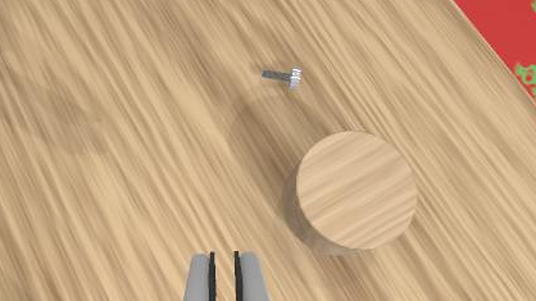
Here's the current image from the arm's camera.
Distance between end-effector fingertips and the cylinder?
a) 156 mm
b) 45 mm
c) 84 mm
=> c) 84 mm
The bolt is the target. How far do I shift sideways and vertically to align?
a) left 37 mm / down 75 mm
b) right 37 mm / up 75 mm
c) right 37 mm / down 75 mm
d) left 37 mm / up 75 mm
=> b) right 37 mm / up 75 mm
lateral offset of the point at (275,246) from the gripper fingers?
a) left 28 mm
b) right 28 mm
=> b) right 28 mm
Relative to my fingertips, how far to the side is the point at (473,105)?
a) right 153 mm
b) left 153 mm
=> a) right 153 mm
